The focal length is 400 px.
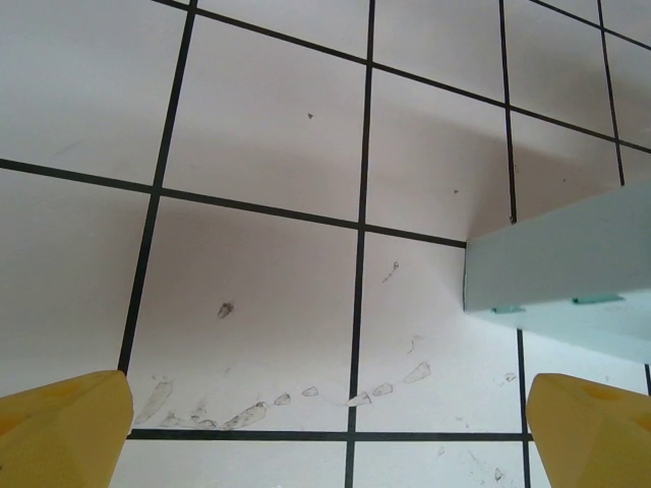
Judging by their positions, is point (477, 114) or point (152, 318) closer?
point (152, 318)

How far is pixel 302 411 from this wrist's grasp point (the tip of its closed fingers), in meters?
0.093

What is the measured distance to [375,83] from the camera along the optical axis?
23.2 centimetres

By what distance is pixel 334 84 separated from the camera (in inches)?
8.75

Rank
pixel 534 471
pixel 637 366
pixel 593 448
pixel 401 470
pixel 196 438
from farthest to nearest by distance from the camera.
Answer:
1. pixel 637 366
2. pixel 534 471
3. pixel 401 470
4. pixel 196 438
5. pixel 593 448

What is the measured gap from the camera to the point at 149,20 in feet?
0.642

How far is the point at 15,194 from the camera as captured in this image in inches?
6.32

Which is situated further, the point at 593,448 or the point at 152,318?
the point at 152,318

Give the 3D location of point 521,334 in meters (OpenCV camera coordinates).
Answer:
(0.111, 0.050, 0.225)

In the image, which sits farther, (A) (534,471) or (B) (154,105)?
(A) (534,471)

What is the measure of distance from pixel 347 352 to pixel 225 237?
0.257 ft

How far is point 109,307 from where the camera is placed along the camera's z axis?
0.533 ft

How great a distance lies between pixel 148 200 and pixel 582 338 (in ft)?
0.753

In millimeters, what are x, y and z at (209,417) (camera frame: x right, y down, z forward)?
(-47, 71, 165)

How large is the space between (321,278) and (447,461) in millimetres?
108

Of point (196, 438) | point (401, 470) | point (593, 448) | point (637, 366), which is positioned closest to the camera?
point (593, 448)

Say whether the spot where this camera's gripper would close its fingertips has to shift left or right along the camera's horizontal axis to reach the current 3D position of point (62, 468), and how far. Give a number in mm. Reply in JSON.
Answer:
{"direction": "left", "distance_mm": 48}

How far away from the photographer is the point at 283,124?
20.7 centimetres

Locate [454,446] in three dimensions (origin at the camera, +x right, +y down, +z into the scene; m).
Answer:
(0.064, 0.099, 0.197)

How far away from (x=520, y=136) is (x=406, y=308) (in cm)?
14.5

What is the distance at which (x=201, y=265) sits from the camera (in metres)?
0.178

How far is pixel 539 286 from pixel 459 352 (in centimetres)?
5.9

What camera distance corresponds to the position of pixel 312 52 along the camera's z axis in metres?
0.223

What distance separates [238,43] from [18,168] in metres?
0.119

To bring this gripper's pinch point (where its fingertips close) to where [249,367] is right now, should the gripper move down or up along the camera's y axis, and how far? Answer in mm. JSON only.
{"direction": "down", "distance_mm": 19}

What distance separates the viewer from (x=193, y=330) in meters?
0.171

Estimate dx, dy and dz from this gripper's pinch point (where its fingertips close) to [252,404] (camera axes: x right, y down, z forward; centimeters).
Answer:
(-3.2, 3.3, 7.8)
